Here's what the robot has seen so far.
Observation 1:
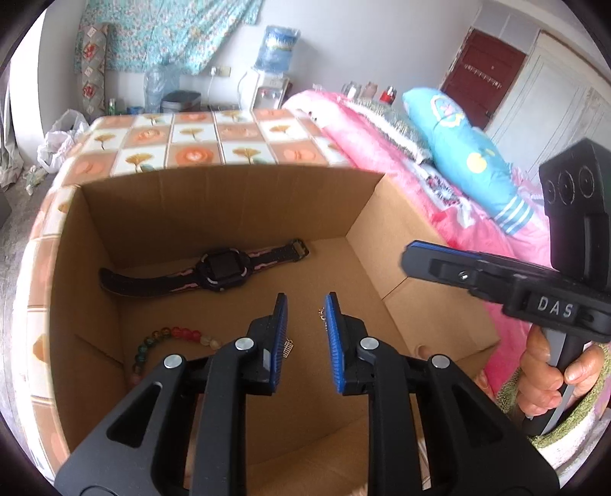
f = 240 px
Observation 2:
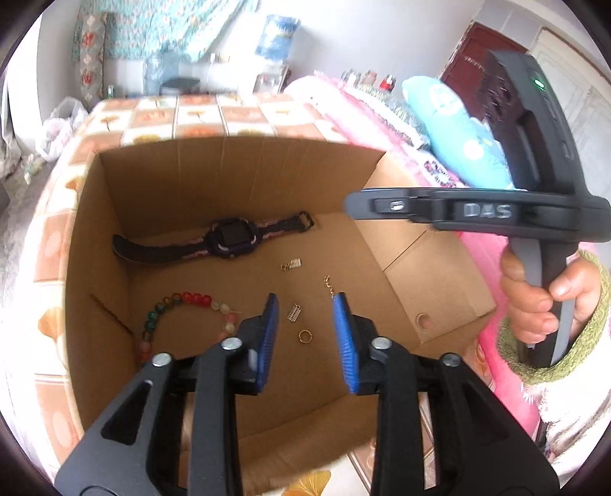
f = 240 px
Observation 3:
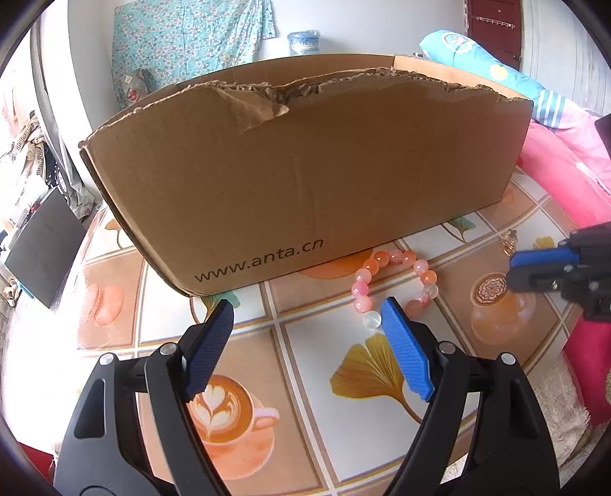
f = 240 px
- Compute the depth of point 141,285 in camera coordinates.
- 144mm
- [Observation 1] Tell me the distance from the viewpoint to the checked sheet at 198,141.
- 373mm
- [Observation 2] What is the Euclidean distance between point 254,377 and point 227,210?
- 196mm
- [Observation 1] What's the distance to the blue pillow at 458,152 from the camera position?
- 509mm
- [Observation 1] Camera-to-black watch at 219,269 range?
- 215mm
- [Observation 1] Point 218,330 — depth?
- 191mm
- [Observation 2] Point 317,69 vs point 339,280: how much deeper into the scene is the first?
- 1356mm
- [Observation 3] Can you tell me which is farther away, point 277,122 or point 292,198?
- point 292,198
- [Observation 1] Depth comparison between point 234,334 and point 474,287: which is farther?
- point 234,334
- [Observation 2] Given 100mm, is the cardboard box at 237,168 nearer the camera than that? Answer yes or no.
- no
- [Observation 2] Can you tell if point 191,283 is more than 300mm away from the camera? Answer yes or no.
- no
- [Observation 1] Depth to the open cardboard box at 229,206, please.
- 198mm
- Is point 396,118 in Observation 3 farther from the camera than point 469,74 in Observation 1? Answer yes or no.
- no
